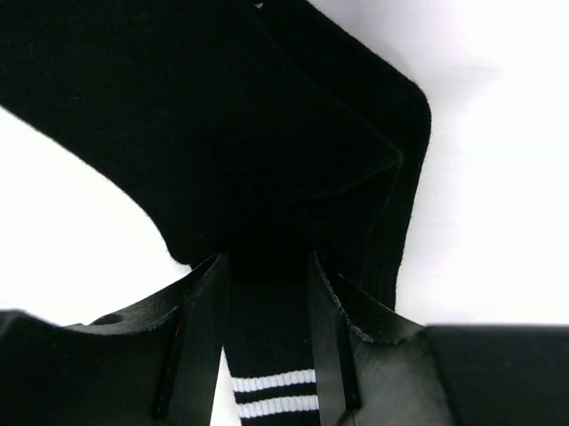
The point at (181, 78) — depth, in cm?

Approx. 11.8 centimeters.

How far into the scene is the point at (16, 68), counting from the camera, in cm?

Approx. 11.3 centimeters.

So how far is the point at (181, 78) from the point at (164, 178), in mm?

Approx. 38 millimeters.

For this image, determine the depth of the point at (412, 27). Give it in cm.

Approx. 11.4 centimeters.

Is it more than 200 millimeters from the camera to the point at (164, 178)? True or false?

False.

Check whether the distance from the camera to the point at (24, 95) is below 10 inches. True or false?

True.

